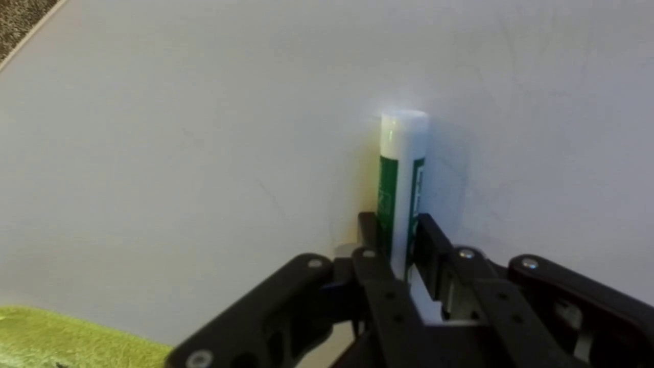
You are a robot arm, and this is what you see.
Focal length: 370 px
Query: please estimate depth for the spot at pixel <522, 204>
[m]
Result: 0.166 meters
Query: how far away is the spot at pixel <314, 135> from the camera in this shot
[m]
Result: 0.161 meters
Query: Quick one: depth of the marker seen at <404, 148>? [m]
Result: 0.147 meters
